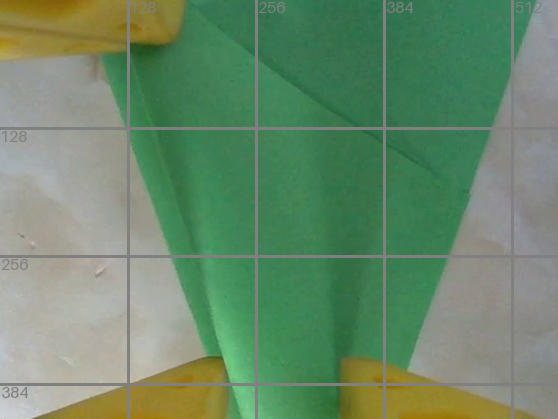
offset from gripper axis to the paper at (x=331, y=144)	1.1cm to the right, 3.5cm up.
